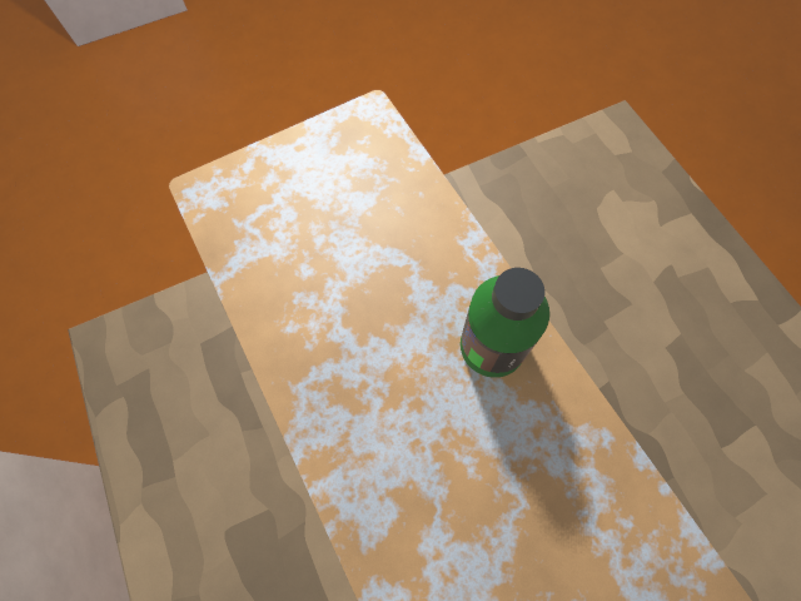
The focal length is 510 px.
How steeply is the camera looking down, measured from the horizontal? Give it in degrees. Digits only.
67
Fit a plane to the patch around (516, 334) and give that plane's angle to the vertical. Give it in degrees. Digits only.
31
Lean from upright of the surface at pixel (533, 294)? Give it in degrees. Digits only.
90
